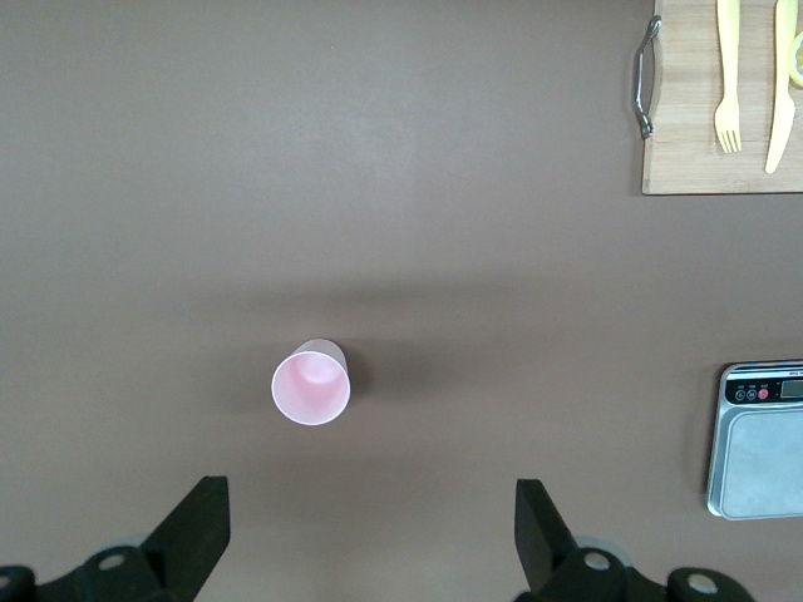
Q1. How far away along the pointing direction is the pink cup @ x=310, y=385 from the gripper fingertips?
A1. 371 millimeters

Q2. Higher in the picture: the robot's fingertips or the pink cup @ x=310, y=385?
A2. the pink cup @ x=310, y=385

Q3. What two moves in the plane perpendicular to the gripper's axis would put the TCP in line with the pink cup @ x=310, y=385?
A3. left 95 millimeters and down 58 millimeters

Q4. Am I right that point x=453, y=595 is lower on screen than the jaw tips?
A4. yes

